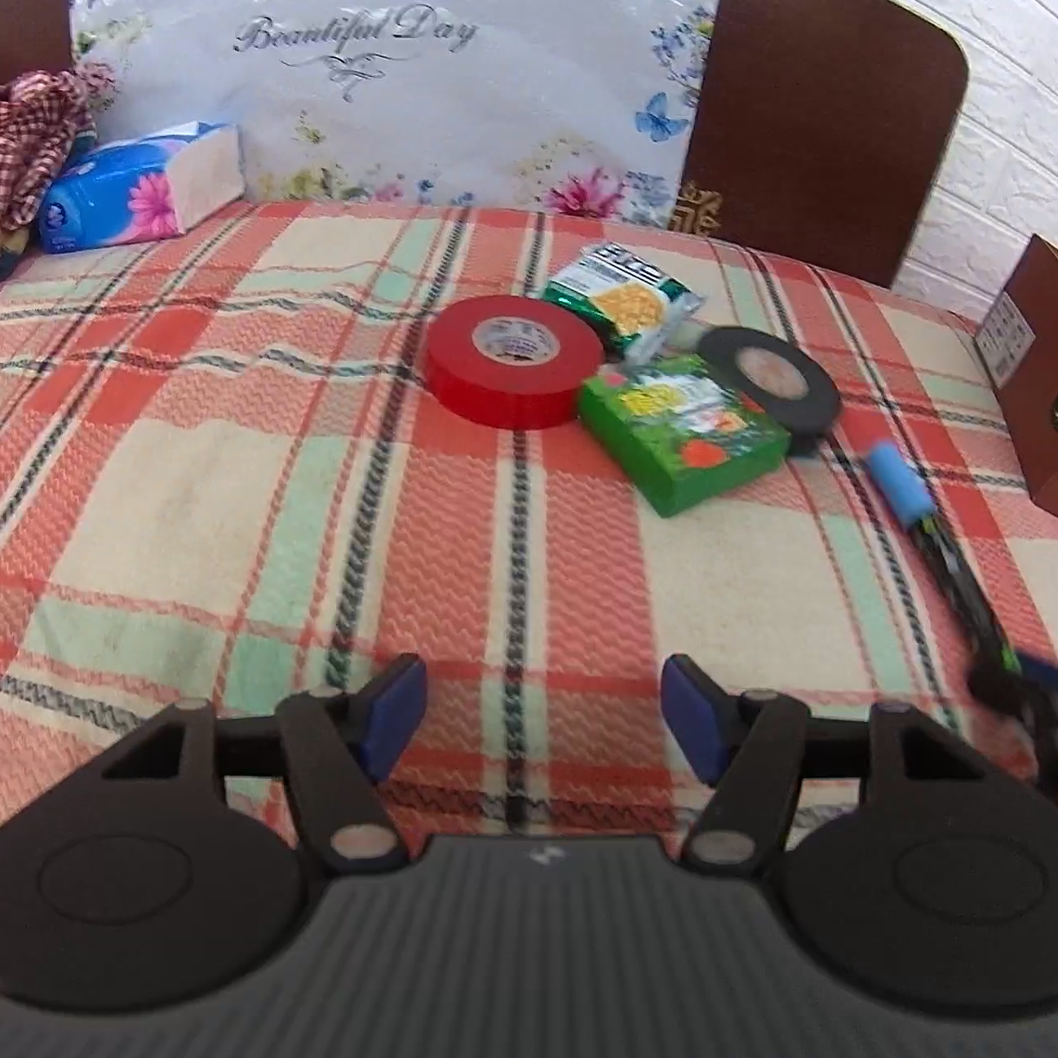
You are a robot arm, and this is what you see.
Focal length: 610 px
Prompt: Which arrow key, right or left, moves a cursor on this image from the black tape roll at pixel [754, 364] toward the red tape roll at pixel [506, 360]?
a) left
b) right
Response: a

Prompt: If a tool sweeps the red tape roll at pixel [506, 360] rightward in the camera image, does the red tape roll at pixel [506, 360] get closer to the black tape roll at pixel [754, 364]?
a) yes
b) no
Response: a

